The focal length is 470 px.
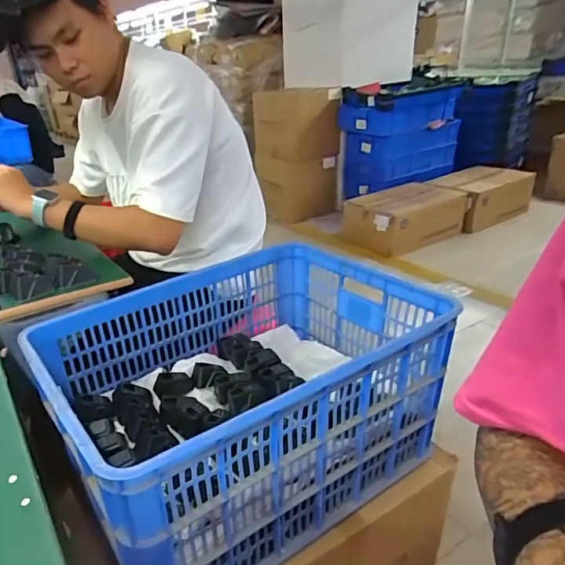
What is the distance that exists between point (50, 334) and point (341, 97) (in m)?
2.35

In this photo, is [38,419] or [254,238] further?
[254,238]

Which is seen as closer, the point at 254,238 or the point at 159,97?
the point at 159,97

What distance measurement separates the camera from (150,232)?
0.90 m

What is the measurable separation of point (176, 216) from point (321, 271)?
30.5 centimetres

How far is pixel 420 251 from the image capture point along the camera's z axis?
2.44 m

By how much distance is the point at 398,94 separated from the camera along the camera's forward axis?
2586 mm

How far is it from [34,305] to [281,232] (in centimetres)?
223.3

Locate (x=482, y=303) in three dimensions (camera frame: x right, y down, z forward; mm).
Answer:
(780, 94, 2012)

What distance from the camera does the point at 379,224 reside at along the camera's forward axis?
2406mm

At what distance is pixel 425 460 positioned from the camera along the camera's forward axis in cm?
83.5

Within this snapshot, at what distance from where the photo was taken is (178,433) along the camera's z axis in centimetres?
71.1

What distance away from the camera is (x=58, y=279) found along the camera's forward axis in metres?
0.77

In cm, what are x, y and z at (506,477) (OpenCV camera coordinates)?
(14.4, 12.9, 32.3)

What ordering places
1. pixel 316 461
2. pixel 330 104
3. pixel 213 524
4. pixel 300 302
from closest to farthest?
pixel 213 524 < pixel 316 461 < pixel 300 302 < pixel 330 104

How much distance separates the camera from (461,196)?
8.266ft

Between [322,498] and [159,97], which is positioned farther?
[159,97]

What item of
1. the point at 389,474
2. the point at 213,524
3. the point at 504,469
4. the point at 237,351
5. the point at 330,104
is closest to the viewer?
the point at 504,469

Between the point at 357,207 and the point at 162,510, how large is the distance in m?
2.14

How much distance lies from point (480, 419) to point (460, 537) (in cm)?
90.0

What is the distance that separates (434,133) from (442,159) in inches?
6.33

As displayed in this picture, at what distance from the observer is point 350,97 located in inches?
104.02

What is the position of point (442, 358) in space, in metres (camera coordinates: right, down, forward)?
(0.240, 0.121, 0.762)
